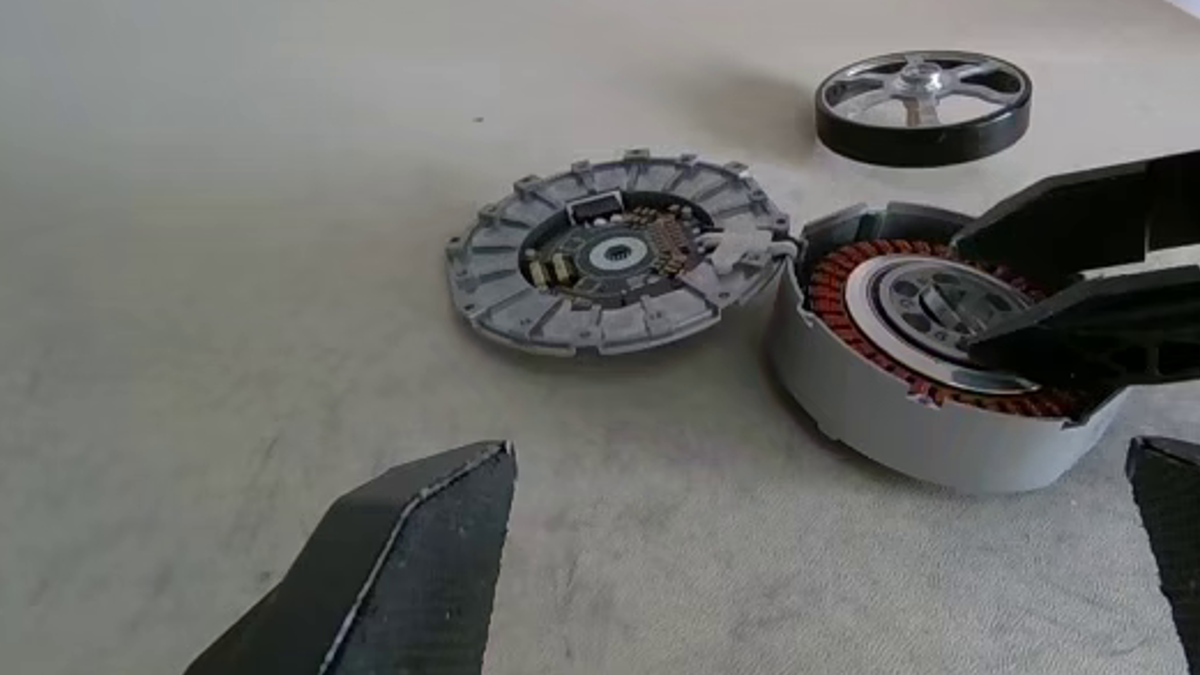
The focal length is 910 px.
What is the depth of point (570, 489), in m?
0.193
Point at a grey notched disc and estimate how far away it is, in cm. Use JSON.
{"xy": [590, 263], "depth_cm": 24.6}
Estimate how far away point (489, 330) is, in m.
0.220
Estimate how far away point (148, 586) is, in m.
0.157
